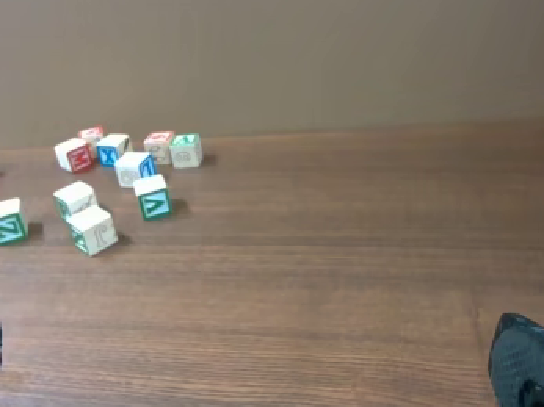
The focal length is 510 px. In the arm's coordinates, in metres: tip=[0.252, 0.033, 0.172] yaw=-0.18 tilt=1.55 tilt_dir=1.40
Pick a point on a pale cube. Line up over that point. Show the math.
Pale cube: at (91, 227)
Spot straight below the gripper: below the image
Gap right in the image ≈ -0.164 m
Gap up in the image ≈ 0.309 m
Image right, in the arm's axes = (cos(yaw), sin(yaw)) = (cos(-0.18), sin(-0.18)) = (0.984, -0.179)
Image up, in the arm's axes = (-sin(yaw), cos(yaw)) = (0.179, 0.984)
Move = gap right × image right + gap up × image up = -0.164 × (0.984, -0.179) + 0.309 × (0.179, 0.984) = (-0.106, 0.333) m
Goal = tip + move = (0.252, 0.033) + (-0.106, 0.333) = (0.146, 0.366) m
Length of the move = √((-0.106)² + 0.333²) = 0.349 m
Lined up to begin with (within 0.02 m)? 0.349 ≥ 0.02, so no
